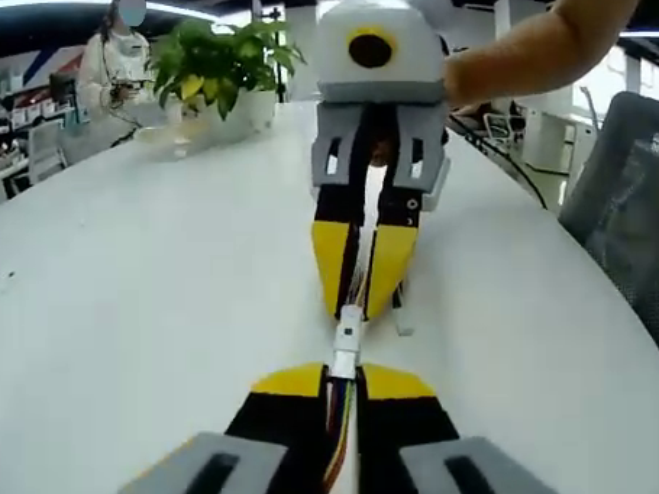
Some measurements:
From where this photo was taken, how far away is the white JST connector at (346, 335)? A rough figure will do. 14 centimeters
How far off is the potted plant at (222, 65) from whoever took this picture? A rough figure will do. 53 centimeters
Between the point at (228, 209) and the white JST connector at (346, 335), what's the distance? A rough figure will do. 23 centimeters
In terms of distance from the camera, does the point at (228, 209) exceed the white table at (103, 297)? Yep
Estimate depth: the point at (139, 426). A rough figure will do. 11 centimeters
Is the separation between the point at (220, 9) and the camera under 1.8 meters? Nope
